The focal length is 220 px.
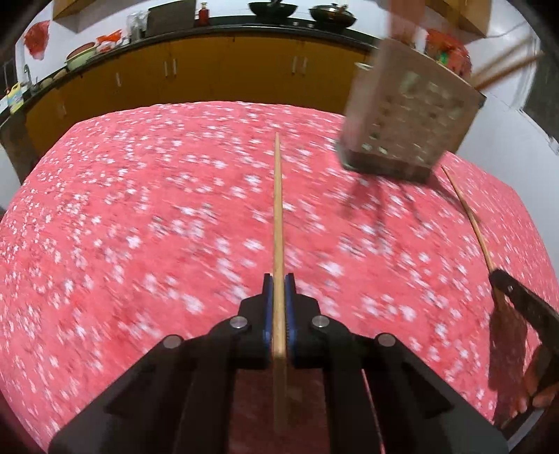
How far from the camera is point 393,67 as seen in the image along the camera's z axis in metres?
0.116

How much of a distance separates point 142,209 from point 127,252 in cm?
4.1

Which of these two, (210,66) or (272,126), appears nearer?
(272,126)

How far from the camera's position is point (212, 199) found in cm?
16.7

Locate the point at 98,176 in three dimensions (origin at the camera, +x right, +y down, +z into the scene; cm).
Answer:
(-20.0, -5.7, 17.1)

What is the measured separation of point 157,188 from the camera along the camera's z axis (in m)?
0.168

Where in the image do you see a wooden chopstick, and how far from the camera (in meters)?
(278, 244), 0.131 meters

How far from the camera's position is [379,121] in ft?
0.545

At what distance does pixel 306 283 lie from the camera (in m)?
0.134

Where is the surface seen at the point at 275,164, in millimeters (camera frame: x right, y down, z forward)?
(-3, -58, 190)

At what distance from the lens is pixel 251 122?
0.250 metres

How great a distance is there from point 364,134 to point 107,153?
0.985 ft

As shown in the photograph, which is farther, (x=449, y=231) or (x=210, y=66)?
(x=210, y=66)

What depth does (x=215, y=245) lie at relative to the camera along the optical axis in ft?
0.469

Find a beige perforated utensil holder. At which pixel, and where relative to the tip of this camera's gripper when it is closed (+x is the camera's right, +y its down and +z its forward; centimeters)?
[409,115], offset (12.3, -14.1, 2.3)

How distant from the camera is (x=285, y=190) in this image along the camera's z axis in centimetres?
18.2

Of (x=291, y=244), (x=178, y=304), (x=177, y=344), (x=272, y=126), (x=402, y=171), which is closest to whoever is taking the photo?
(x=177, y=344)

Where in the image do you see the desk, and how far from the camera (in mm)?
[140, 227], 143 mm

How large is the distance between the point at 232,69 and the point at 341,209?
4.053 feet

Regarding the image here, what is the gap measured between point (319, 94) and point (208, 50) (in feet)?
2.367
